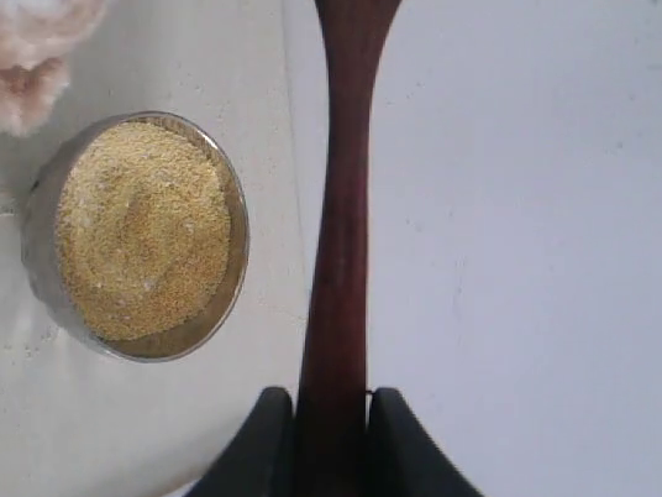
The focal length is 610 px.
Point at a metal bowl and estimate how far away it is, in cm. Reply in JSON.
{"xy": [172, 344], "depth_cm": 36.3}
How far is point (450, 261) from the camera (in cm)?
48.8
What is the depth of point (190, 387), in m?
0.452
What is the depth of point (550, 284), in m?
0.448
